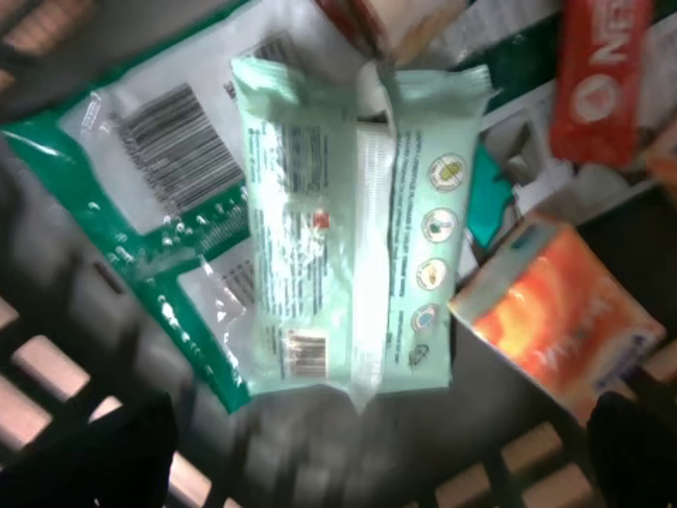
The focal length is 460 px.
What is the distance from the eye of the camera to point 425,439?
0.217 meters

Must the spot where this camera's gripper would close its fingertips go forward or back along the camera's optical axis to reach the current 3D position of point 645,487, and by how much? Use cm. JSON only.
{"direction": "back", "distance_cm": 2.1}

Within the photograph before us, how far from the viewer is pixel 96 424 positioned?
3.10 inches

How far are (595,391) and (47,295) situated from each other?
0.727 ft

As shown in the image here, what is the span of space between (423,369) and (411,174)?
0.084 m

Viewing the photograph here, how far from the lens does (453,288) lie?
17.7 centimetres

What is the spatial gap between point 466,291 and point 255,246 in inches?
3.22

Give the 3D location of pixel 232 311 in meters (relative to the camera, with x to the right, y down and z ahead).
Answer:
(-0.042, 0.023, 0.187)

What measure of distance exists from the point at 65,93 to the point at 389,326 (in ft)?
0.456

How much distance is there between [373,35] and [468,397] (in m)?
0.160

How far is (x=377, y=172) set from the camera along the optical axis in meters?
0.147

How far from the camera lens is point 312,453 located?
0.743ft

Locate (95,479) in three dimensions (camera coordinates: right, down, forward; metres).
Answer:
(-0.037, 0.035, 0.073)

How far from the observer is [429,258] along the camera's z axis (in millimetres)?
164

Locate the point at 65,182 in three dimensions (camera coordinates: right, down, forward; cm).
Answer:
(-9.7, -2.6, 17.2)

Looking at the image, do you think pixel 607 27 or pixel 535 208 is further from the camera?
pixel 535 208

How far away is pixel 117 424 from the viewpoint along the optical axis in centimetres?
8.0

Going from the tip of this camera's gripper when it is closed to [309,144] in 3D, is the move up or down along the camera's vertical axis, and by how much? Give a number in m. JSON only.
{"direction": "up", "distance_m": 0.068}

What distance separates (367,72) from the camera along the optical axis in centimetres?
14.9

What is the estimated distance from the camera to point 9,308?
180 millimetres

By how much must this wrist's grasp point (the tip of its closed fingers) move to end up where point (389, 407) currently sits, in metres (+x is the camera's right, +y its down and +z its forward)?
(0.017, 0.038, 0.119)

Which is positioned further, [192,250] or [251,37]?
[192,250]

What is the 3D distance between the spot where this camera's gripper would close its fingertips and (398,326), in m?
0.080

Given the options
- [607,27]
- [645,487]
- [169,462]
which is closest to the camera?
[645,487]

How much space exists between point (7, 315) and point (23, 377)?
0.97 inches

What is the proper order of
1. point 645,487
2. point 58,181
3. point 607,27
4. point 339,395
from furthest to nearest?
point 339,395 > point 58,181 > point 607,27 > point 645,487

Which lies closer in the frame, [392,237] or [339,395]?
[392,237]
